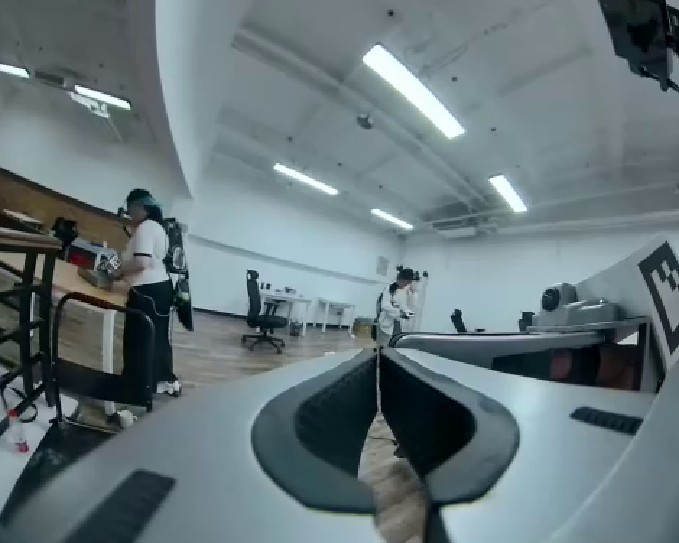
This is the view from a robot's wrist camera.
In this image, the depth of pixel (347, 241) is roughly 584.4 centimeters.
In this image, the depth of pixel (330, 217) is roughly 556.0 centimeters.
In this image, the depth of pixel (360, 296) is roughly 617.8 centimeters.
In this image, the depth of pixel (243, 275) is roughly 474.3 centimeters.
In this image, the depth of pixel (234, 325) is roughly 411.0 centimeters.
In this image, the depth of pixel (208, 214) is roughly 423.7 centimeters.
